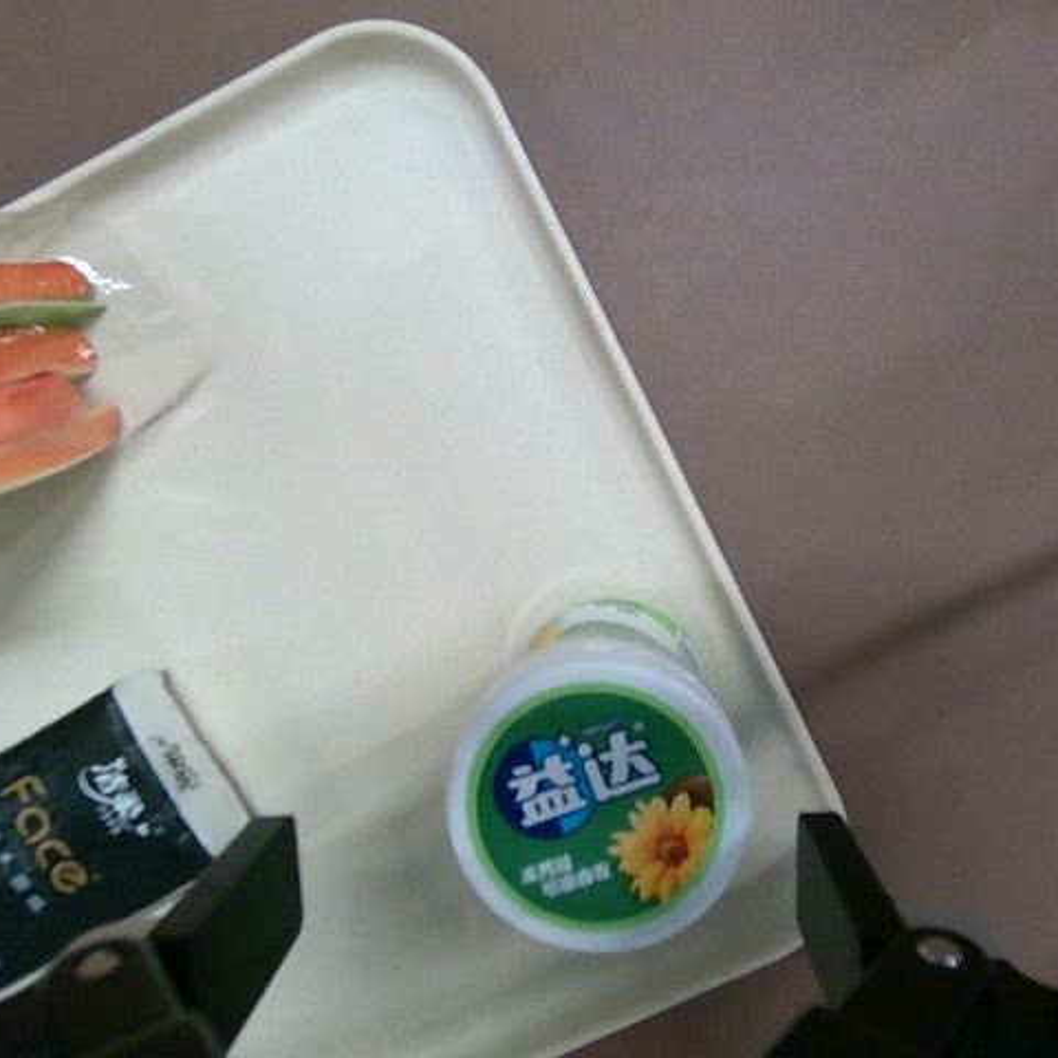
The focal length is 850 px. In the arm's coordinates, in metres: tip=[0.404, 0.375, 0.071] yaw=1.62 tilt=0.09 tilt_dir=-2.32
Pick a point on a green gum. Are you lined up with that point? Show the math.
Green gum: pixel (602, 807)
Where the gripper would land: (555, 822)
Error right in the image ≈ 0.008 m
Error up in the image ≈ 0.005 m
Image right, in the arm's axes = (cos(yaw), sin(yaw)) = (cos(1.62), sin(1.62)) = (-0.049, 0.999)
Image up, in the arm's axes = (-sin(yaw), cos(yaw)) = (-0.999, -0.049)
Move = error right * image right + error up * image up = 0.008 * (-0.049, 0.999) + 0.005 * (-0.999, -0.049) = (-0.005, 0.008) m
Goal = tip + move = (0.404, 0.375) + (-0.005, 0.008) = (0.399, 0.383) m
Length of the move = sqrt((-0.005)^2 + 0.008^2) = 0.009 m
Lined up (within 0.02 m)? 0.009 < 0.02, so yes
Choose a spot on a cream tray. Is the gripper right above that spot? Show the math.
Cream tray: pixel (380, 417)
Where the gripper would land: (555, 822)
Error right in the image ≈ -0.056 m
Error up in the image ≈ 0.080 m
Image right, in the arm's axes = (cos(yaw), sin(yaw)) = (cos(1.62), sin(1.62)) = (-0.049, 0.999)
Image up, in the arm's axes = (-sin(yaw), cos(yaw)) = (-0.999, -0.049)
Move = error right * image right + error up * image up = -0.056 * (-0.049, 0.999) + 0.080 * (-0.999, -0.049) = (-0.077, -0.060) m
Goal = tip + move = (0.404, 0.375) + (-0.077, -0.060) = (0.327, 0.315) m
Length of the move = sqrt((-0.077)^2 + (-0.060)^2) = 0.098 m
Lined up (within 0.02 m)? 0.098 >= 0.02, so no
